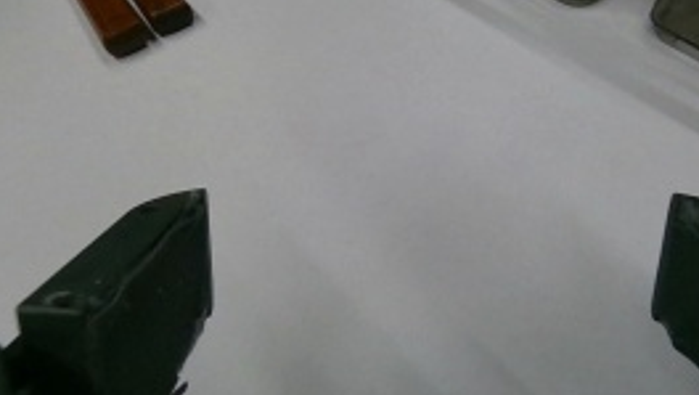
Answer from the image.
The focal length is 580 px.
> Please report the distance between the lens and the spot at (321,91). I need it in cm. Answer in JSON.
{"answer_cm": 19.2}
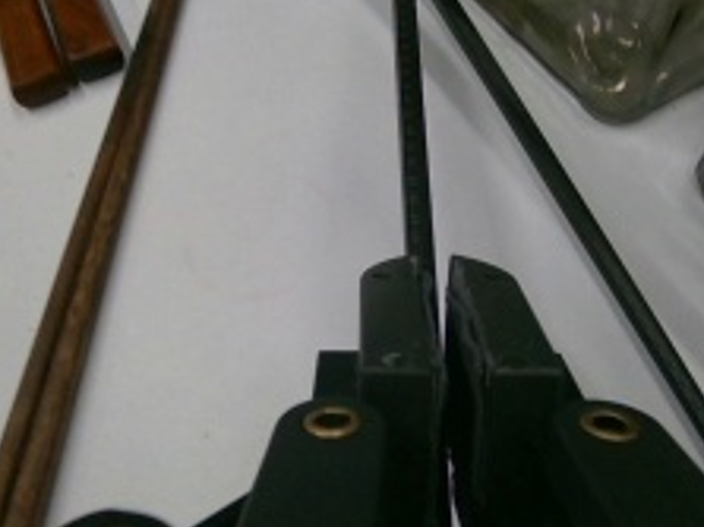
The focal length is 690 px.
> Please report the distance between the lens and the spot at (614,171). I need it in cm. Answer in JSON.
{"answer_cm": 17.6}
